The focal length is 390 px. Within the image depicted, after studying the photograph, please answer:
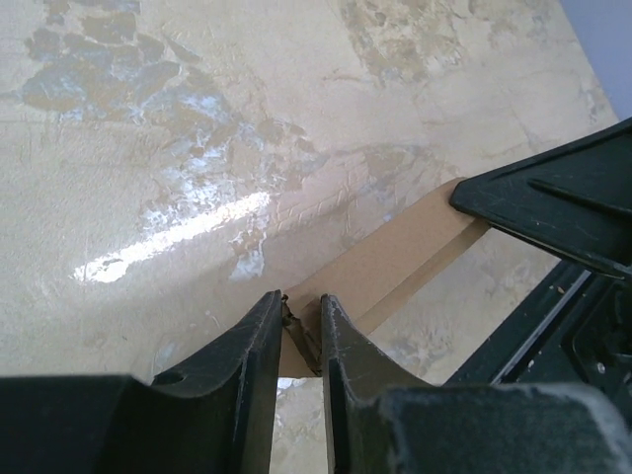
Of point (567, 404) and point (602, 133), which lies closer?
point (567, 404)

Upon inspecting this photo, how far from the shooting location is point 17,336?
16.7 centimetres

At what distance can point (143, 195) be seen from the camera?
20.6 cm

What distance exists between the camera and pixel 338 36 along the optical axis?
300 mm

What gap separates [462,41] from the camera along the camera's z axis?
38.0 centimetres

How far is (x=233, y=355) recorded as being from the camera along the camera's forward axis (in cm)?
8.8

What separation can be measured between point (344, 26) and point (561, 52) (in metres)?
0.338

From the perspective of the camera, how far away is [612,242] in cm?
15.7

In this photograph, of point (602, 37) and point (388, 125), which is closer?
point (388, 125)

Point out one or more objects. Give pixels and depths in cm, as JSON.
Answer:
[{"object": "box", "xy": [395, 262], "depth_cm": 16.8}]

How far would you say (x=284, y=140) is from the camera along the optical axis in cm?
25.5

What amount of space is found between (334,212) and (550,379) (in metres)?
0.242

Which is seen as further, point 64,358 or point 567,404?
point 64,358

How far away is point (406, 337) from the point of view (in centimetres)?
26.8

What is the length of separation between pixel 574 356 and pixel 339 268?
0.978ft

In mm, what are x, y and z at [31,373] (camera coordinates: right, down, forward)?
(-128, 59, 167)

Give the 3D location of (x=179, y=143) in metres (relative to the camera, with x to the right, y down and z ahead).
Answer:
(-0.082, -0.056, 0.221)

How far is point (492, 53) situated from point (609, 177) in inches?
11.81
